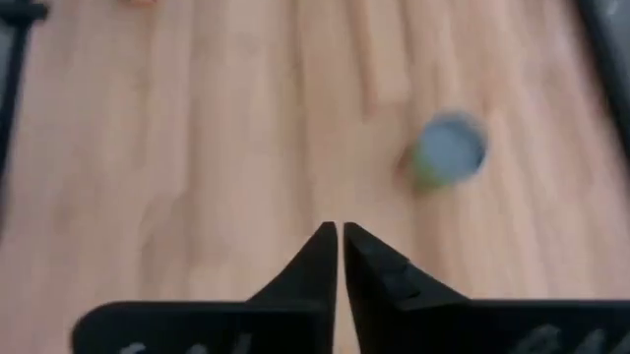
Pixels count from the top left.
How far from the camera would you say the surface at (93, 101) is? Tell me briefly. The surface at (93, 101) sits 0.374 metres from the camera.
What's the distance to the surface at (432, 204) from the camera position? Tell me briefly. The surface at (432, 204) sits 0.369 metres from the camera.
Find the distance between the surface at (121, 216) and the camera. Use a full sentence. In this image, the depth of the surface at (121, 216) is roughly 0.343 metres.
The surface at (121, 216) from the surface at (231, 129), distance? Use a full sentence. The actual distance between the surface at (121, 216) and the surface at (231, 129) is close to 0.153 metres.
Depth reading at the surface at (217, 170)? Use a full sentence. As far as I can tell, the surface at (217, 170) is 0.362 metres from the camera.
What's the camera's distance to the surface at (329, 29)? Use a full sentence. The photo places the surface at (329, 29) at a depth of 0.418 metres.
